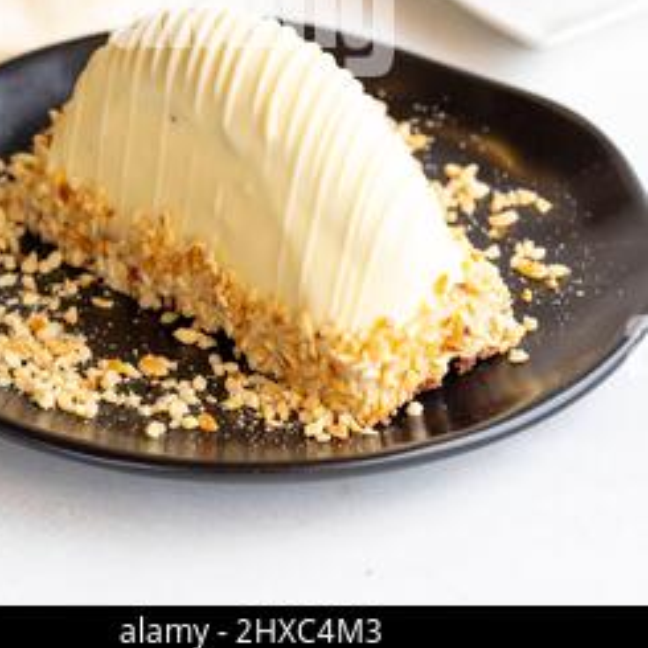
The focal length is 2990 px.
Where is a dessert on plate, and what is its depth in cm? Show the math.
Pixel: (263, 210)
Opposite edges: (78, 83), (480, 358)
Size in pixels = sqrt((480 - 78)^2 + (358 - 83)^2) = 487 px
True size ≈ 11.0 cm
Depth = focal length * true size / size in pixels = 2990 * 11.0 / 487 = 67.5 cm
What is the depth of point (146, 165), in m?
0.70
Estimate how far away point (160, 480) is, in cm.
64.6
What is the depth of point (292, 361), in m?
0.66
